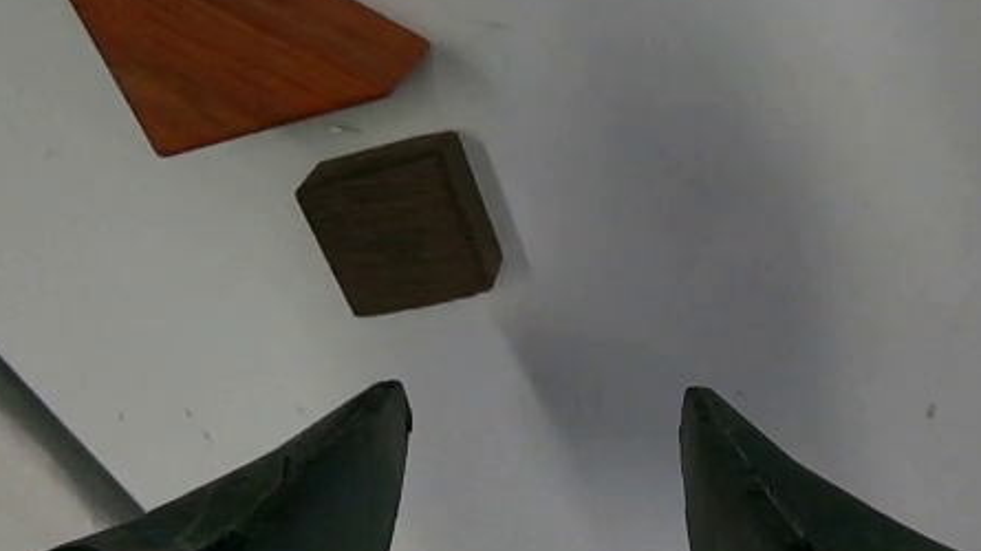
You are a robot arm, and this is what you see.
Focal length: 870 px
The reddish-brown wedge: how far in front of the fingers, along the direction the hand points? Tell me briefly.
Approximately 3.4 cm.
Which side of the fingers is the reddish-brown wedge on, and how far over? Tell me briefly.
Roughly 4.8 cm to the left.
How far left/right must the TCP travel to sit in line with the dark brown cube? Answer in a sentence.
It comes to 2.7 cm to the left.
Tell me how much farther the gripper must advance to line up with the dark brown cube. Tell me briefly.
Around 3.2 cm forward.
